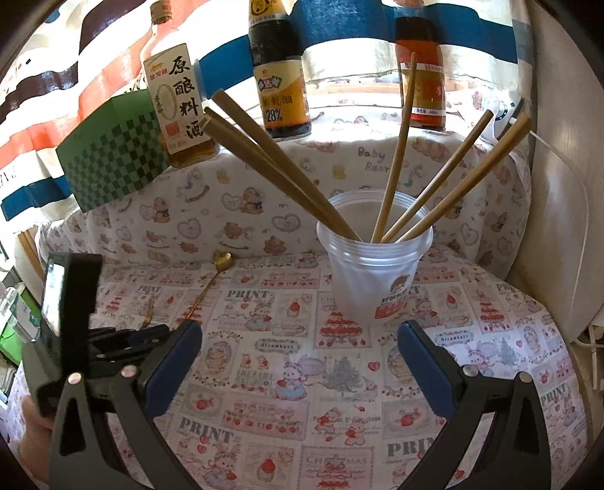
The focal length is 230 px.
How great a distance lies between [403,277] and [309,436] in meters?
0.145

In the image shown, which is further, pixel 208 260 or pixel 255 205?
pixel 208 260

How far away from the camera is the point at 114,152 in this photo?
19.4 cm

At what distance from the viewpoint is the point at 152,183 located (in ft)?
0.816

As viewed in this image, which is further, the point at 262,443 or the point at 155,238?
the point at 155,238

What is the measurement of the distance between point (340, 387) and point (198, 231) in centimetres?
25.4

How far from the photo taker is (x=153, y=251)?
0.321 metres

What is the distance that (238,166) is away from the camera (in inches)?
9.37

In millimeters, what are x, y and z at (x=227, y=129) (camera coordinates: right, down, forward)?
(-34, -59, 94)

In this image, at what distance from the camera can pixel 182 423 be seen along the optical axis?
0.476 feet

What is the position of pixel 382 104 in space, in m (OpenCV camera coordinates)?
(0.126, -0.230, 0.283)

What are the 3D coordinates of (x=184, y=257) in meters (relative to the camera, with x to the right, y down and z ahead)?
(-0.179, 0.004, 0.325)

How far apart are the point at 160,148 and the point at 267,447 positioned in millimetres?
365

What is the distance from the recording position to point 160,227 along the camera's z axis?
28.5cm

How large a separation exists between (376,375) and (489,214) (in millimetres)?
273

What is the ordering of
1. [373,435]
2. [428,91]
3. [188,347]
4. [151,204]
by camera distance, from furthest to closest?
[151,204] > [428,91] > [373,435] > [188,347]

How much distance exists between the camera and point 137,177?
223 millimetres

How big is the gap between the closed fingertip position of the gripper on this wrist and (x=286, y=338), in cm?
9.7

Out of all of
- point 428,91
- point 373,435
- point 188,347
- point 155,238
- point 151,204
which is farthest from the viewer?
point 155,238

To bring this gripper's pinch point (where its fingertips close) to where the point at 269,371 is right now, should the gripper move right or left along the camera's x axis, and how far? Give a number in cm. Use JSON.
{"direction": "left", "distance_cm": 2.9}

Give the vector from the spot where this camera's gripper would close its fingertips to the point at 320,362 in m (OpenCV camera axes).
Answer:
(0.017, 0.059, 0.060)

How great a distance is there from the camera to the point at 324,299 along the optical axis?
0.247 meters

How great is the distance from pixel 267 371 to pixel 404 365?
0.400ft

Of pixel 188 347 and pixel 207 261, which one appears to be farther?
pixel 207 261

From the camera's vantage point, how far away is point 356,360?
0.185 m

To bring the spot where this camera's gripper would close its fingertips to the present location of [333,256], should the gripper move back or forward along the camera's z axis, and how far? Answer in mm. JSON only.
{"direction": "forward", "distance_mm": 47}

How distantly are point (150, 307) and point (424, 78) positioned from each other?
46.2 cm
